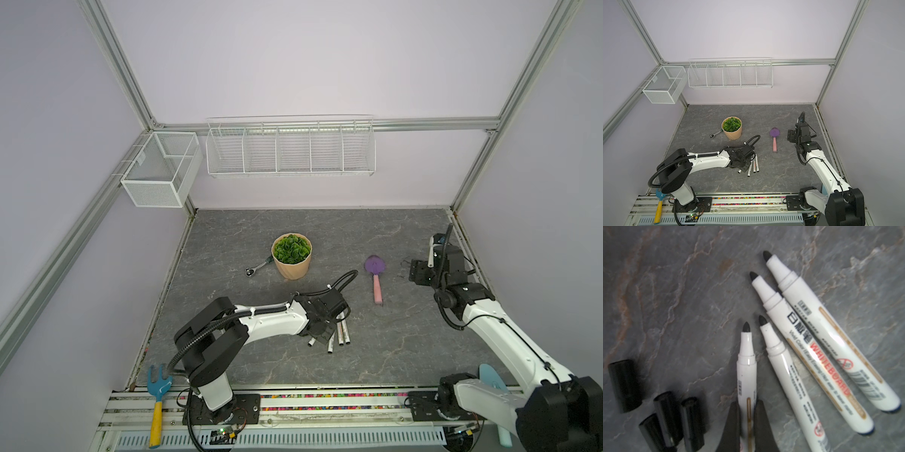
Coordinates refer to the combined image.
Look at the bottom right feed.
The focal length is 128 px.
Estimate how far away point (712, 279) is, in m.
0.087
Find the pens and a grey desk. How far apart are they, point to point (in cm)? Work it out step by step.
Pens: pixel (806, 347), depth ≈ 7.8 cm
Grey desk: pixel (659, 294), depth ≈ 9.1 cm
Gap across the image ≈ 10.4 cm
Depth gap = 9.1 - 7.8 = 1.3 cm
Total distance = √(gap across the image² + depth gap²) = √(10.4² + 1.3²) = 10.5 cm
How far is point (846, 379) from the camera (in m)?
0.092
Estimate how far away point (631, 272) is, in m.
0.090
